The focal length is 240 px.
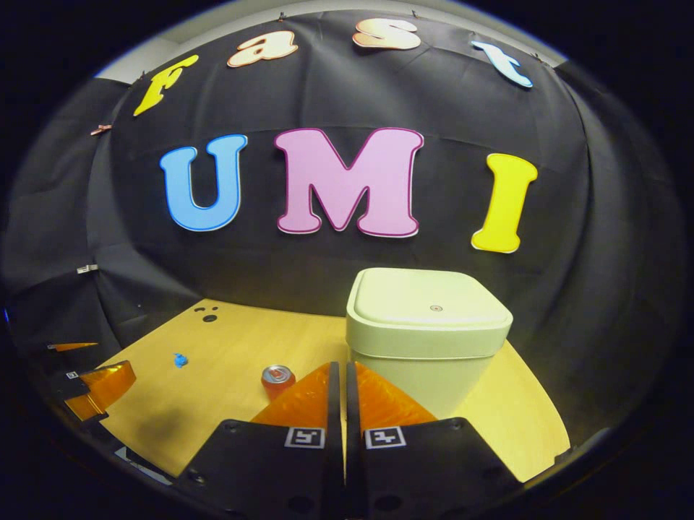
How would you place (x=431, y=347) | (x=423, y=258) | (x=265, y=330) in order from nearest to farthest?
(x=431, y=347) → (x=423, y=258) → (x=265, y=330)

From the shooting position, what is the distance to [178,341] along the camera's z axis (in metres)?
0.530

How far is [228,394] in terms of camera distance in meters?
0.365

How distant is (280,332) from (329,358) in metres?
0.196

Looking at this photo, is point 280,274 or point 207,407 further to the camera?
point 280,274

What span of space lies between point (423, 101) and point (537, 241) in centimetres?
52.8

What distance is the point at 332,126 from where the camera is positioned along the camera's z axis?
465 millimetres

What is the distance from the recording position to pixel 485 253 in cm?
55.4

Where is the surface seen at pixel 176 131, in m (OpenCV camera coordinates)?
(-0.537, -0.473, 0.474)

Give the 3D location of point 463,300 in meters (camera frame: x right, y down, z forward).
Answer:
(0.144, 0.055, 0.258)

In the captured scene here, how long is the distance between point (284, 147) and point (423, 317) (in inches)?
20.61

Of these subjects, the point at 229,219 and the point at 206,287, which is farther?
the point at 206,287

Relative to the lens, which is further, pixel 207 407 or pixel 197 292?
pixel 197 292

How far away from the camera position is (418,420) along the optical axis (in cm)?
7.4

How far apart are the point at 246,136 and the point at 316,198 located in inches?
11.04

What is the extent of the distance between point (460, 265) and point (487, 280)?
114 millimetres

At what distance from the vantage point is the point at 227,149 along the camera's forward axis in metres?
0.500

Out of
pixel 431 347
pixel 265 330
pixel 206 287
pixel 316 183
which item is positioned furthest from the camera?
pixel 206 287

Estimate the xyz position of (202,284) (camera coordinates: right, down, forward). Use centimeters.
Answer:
(-56.2, 10.3, 78.0)

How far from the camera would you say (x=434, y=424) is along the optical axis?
63 millimetres

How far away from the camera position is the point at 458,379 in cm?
22.0

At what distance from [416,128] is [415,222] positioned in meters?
0.263

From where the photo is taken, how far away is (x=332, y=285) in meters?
0.667
